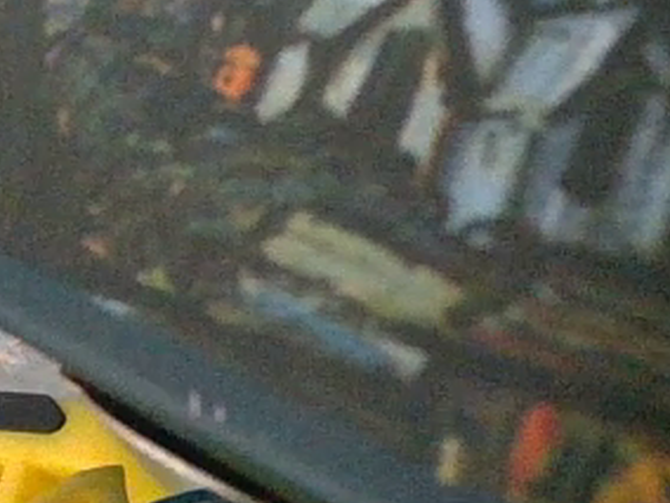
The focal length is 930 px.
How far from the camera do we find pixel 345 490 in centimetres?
6.1

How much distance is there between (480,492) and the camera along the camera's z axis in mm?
58

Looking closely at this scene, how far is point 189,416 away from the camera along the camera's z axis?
6.7cm

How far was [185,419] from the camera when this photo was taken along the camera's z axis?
6.7 centimetres

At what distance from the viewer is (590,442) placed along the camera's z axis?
0.057 meters
